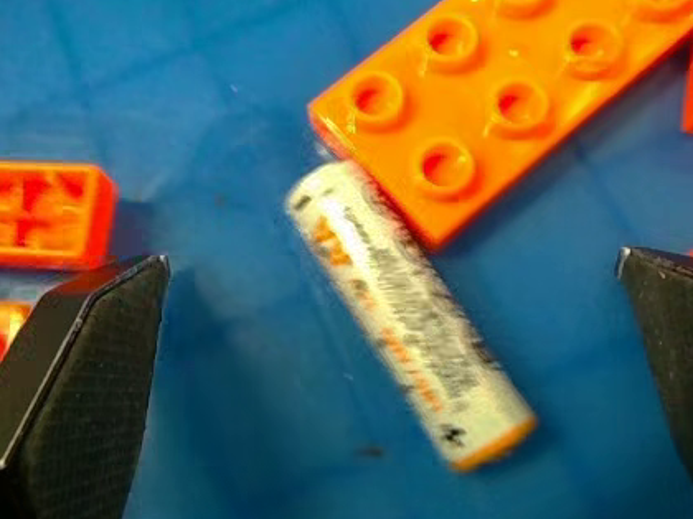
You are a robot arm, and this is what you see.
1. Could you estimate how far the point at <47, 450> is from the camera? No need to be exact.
The point at <47, 450> sits about 0.06 m away.
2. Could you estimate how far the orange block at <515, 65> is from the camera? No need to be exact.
The orange block at <515, 65> sits about 0.11 m away.
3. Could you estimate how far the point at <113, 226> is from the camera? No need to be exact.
The point at <113, 226> sits about 0.11 m away.
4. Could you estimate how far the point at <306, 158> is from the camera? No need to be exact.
The point at <306, 158> sits about 0.11 m away.
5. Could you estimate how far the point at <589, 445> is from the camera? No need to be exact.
The point at <589, 445> sits about 0.10 m away.
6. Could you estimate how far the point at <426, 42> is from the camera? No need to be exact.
The point at <426, 42> sits about 0.11 m away.
